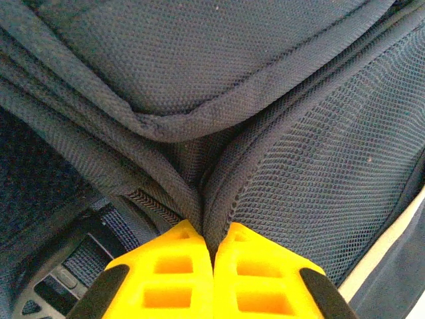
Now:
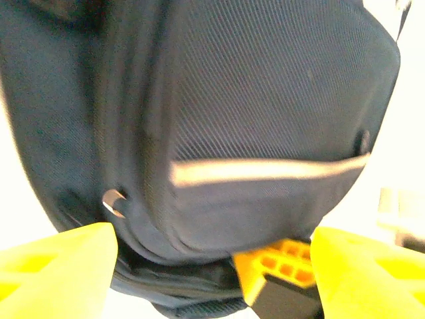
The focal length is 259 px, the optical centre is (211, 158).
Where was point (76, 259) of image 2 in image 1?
on the gripper
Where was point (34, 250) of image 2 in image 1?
on the gripper
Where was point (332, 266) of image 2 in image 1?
on the gripper
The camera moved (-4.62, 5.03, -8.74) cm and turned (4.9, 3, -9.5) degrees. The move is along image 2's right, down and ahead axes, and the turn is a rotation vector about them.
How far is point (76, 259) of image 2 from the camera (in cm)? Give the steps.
Match in image 1: it moves with the camera, so can't triangulate
Depth by eye ≈ 6.9 cm
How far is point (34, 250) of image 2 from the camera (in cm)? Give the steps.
Match in image 1: it moves with the camera, so can't triangulate
Depth by eye ≈ 7.2 cm
